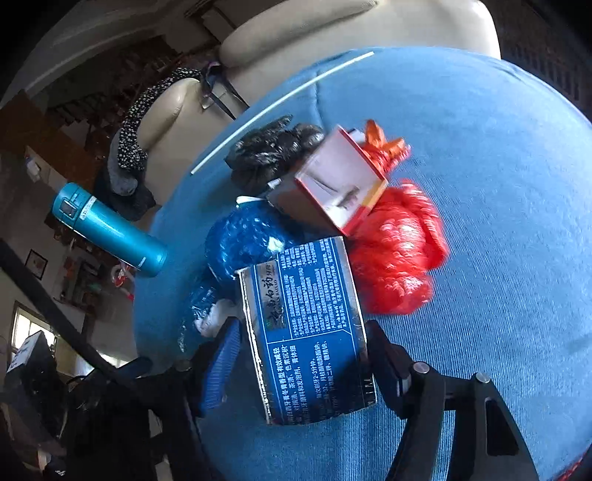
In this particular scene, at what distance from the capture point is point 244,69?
0.49 metres

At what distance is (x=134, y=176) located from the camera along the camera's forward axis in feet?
2.65

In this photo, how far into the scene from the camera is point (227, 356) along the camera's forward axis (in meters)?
0.09

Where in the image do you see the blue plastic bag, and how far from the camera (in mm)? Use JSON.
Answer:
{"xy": [244, 241], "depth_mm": 132}

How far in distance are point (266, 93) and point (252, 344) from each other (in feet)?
2.40

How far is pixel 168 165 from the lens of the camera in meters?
0.80

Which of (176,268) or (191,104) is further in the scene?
(191,104)

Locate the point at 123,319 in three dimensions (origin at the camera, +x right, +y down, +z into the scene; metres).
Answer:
(-1.773, 0.603, 1.721)

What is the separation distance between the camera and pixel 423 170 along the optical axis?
160 mm

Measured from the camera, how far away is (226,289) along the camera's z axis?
5.46 inches

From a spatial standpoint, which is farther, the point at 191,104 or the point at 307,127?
the point at 191,104

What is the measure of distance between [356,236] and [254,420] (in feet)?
0.48

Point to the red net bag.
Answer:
(400,252)

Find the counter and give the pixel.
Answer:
(499, 221)

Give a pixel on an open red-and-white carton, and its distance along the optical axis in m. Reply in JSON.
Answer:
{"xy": [340, 184], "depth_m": 0.116}

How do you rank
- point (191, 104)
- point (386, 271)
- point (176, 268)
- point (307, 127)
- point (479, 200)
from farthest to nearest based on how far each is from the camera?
point (191, 104) → point (176, 268) → point (307, 127) → point (479, 200) → point (386, 271)

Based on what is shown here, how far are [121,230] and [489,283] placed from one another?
43.6 centimetres

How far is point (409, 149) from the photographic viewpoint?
0.18 metres

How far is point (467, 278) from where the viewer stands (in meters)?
0.11

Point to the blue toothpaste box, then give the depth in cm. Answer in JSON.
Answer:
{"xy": [306, 329], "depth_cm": 9.7}

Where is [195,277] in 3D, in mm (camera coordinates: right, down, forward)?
(-124, 21, 252)

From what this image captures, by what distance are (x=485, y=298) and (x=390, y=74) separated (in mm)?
372
